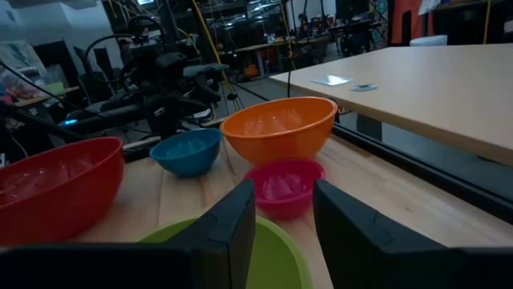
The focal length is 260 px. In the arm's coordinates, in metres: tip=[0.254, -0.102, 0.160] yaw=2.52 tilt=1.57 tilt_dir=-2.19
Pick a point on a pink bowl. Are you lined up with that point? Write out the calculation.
Pink bowl: at (284, 185)
Spot straight below the gripper: below the picture
Offset right in the picture ≈ 0.002 m
Offset up in the picture ≈ 0.263 m
Picture right, in the arm's axes = (cos(yaw), sin(yaw)) = (cos(2.52), sin(2.52)) = (-0.813, 0.582)
Picture up, in the arm's axes = (-sin(yaw), cos(yaw)) = (-0.582, -0.813)
Move = offset right · picture right + offset up · picture up = 0.002 · (-0.813, 0.582) + 0.263 · (-0.582, -0.813) = (-0.155, -0.213) m
New position = tip + move = (0.254, -0.102) + (-0.155, -0.213) = (0.099, -0.315) m
Distance to move = √((-0.155)² + (-0.213)²) = 0.263 m
Lined up (within 0.02 m)? 0.263 ≥ 0.02, so no
